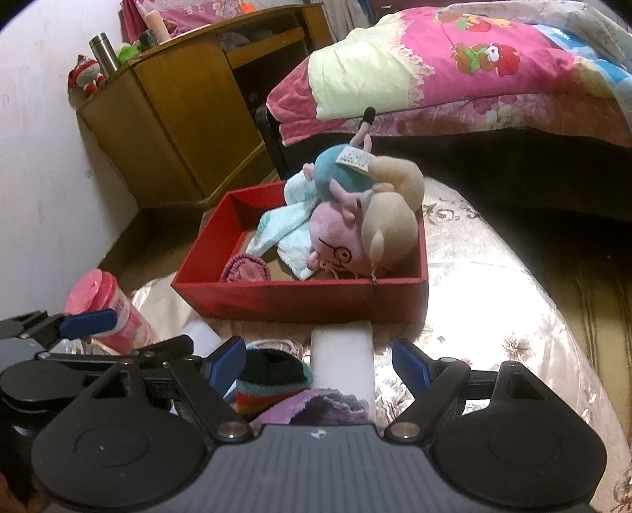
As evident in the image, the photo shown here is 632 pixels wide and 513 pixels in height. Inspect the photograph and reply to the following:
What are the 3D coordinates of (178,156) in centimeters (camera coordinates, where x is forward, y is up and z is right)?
(73.8, 34.6, -40.7)

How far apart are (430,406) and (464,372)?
0.088ft

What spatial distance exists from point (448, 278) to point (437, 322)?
5.6 cm

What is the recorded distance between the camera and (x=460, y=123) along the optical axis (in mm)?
384

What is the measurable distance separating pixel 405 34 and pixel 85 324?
0.602m

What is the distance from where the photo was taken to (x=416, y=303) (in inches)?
9.97

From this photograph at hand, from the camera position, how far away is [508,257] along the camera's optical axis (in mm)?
292

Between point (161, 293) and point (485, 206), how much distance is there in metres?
0.589

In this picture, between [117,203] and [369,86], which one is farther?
[117,203]

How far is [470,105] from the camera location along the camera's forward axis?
1.174 feet

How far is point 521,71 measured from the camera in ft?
0.880

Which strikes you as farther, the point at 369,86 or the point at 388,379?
the point at 369,86

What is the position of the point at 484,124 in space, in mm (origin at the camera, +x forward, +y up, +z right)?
(368, 239, 264)

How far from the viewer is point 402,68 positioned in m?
0.348

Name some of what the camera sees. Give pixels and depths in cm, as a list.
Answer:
- bench [494, 316]: 25.8 cm

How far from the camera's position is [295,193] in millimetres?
395

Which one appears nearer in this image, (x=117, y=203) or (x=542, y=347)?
(x=542, y=347)

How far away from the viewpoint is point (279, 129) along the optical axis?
0.511 meters
